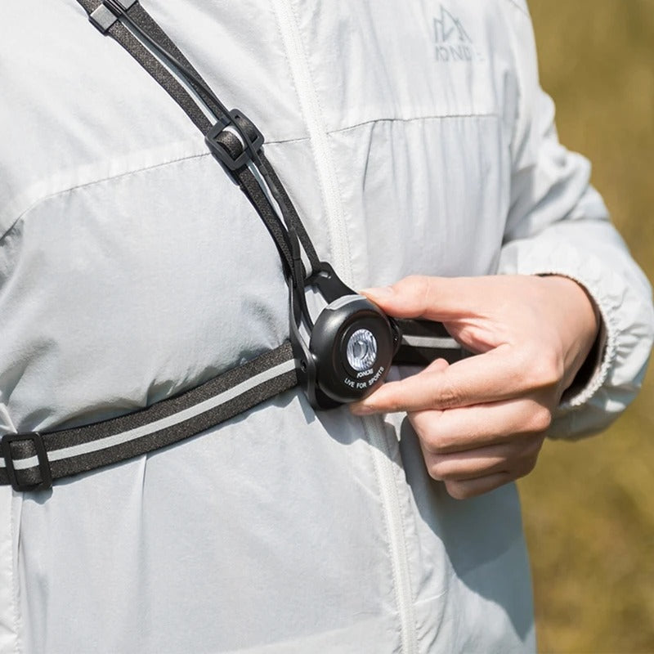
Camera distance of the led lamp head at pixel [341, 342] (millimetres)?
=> 667 mm from the camera.
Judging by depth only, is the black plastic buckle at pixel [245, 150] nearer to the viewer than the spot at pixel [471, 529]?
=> yes
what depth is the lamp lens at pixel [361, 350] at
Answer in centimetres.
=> 67.9 cm, roughly.
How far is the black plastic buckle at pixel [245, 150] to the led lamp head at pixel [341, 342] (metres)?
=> Roughly 0.096 m in a straight line.
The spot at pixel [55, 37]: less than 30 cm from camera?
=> no
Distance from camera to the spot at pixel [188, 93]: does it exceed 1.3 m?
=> no
